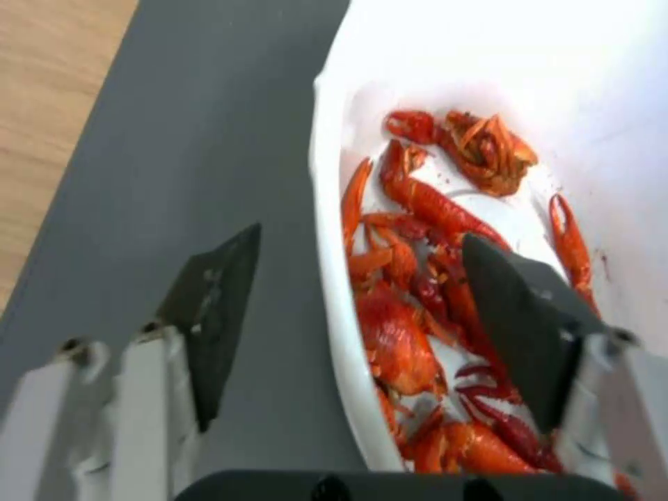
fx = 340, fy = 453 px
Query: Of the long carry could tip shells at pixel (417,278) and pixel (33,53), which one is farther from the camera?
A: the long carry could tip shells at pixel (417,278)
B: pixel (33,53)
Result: B
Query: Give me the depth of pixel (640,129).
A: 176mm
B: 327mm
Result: A
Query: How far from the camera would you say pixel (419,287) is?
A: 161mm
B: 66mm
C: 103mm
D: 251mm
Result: A
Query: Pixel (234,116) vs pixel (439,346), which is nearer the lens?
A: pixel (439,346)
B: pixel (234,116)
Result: A
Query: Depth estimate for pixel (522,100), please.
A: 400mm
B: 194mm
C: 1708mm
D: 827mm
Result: B
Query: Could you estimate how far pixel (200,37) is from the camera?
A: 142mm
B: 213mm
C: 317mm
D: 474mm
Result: B
